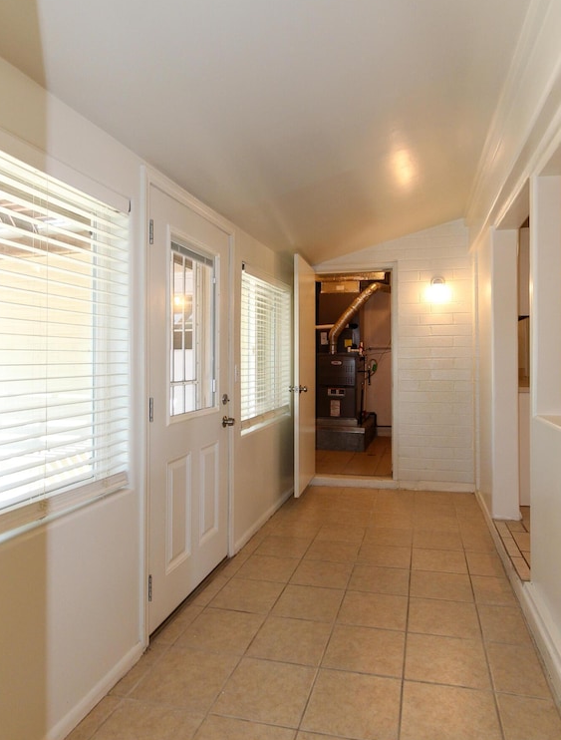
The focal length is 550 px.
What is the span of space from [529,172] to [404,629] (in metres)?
2.16

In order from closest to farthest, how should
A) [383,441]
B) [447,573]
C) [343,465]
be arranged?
[447,573] → [343,465] → [383,441]

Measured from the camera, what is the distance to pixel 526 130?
7.54 feet

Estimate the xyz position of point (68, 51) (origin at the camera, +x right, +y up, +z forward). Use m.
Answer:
(-0.59, 0.89, 1.55)

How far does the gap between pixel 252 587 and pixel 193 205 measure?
2010 millimetres

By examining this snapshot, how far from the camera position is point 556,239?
244cm

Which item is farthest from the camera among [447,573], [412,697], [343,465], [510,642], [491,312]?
[343,465]

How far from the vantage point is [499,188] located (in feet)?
10.3

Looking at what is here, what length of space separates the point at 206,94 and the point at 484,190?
2.46m

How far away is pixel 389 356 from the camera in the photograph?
8.98m

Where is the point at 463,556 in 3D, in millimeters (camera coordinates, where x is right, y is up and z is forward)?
(1133, -1158, 3386)

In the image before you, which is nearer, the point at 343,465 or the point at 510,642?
the point at 510,642

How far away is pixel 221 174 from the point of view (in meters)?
2.70

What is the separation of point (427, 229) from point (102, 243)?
12.8ft

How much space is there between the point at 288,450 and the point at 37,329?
3352 mm

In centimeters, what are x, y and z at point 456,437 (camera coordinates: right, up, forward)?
(163, -63, 512)

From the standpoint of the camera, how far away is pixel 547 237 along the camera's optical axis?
245cm

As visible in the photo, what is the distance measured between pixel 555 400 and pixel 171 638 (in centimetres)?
201

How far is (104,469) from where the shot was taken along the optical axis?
202cm

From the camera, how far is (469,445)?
5.09 m

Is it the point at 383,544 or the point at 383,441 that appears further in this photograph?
the point at 383,441

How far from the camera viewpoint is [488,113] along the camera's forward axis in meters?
2.94

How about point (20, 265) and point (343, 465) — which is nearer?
point (20, 265)
